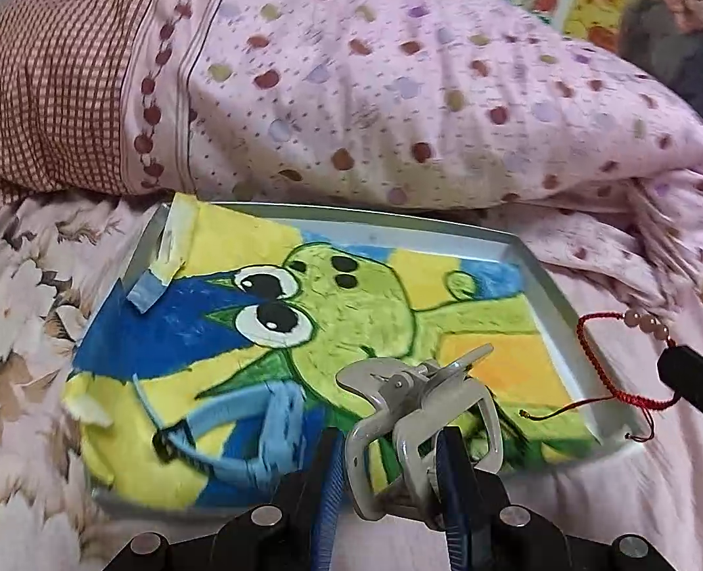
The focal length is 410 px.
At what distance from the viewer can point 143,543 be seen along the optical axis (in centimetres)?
5.9

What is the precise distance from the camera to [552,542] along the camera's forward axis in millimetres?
56

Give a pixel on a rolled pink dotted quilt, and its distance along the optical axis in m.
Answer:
(385,78), 0.290 m

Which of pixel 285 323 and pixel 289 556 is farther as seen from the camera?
pixel 285 323

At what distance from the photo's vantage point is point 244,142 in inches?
11.71

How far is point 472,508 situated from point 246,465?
0.122 m

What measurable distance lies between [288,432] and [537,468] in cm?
16.1

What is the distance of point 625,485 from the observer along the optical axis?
0.217 m

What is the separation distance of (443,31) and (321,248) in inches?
8.97

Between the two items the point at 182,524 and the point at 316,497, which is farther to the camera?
the point at 182,524

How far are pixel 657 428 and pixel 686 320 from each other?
0.233 meters

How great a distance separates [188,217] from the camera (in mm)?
298

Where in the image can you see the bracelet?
(602,354)

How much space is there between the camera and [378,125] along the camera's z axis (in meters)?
0.303

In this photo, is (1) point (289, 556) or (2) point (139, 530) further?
(2) point (139, 530)

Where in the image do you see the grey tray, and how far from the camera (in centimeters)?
(556, 315), 33.2 centimeters

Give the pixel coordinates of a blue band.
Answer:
[240,426]

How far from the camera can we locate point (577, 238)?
1.386 feet

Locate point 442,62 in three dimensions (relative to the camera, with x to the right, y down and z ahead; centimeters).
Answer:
(7.2, -19.2, 30.0)

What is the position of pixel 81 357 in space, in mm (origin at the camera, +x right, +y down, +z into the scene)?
(-134, 30, 165)

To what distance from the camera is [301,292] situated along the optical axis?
1.016 ft
